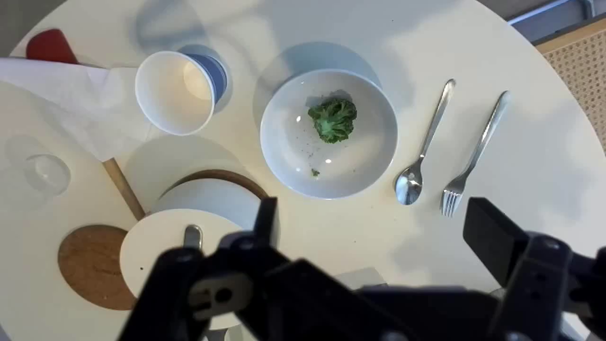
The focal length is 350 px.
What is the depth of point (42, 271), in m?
0.632
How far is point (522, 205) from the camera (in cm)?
54.7
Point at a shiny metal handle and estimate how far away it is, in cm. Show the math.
Position in the image: (447, 94)
Endpoints: (422, 158), (452, 79)
Span in pixels = √((452 − 422)² + (158 − 79)²) = 85 px
Physical span ≈ 11.7 cm
Distance from the camera = focal length × physical span ÷ span in pixels = 350 × 11.7 ÷ 85 = 48.2 cm
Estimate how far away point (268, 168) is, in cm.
53.4
